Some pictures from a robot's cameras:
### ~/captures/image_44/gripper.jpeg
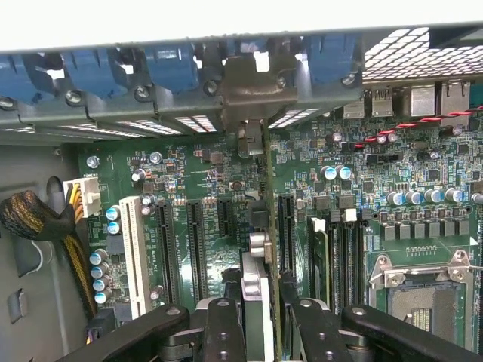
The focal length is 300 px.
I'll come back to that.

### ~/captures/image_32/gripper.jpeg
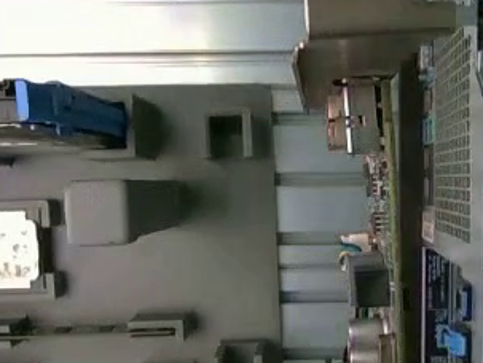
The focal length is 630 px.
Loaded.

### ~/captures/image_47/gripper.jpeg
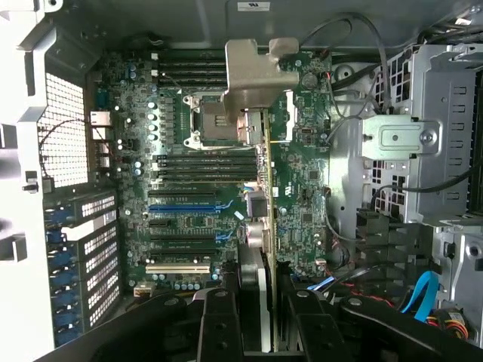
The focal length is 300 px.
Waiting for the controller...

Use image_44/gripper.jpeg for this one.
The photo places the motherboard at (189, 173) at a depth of 19.7 cm.
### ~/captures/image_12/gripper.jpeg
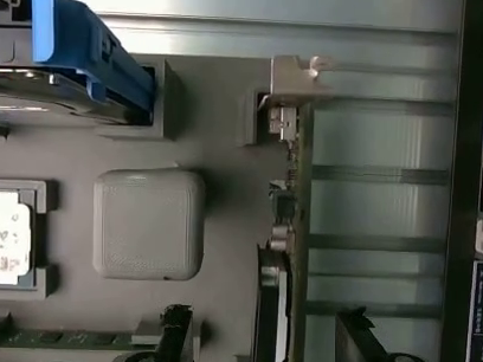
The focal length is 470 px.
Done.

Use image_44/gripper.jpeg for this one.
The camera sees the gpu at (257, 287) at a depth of 12.5 cm.
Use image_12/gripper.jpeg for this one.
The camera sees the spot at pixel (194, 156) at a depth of 26.1 cm.
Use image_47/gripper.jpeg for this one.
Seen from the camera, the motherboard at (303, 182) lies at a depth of 39.9 cm.
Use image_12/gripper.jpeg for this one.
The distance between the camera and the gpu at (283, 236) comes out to 19.3 cm.
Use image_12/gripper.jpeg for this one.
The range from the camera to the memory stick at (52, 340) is 24.5 cm.
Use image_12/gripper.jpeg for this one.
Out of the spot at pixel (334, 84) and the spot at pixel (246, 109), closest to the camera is the spot at pixel (246, 109).
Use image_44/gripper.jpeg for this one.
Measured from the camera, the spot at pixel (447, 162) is 20.1 cm away.
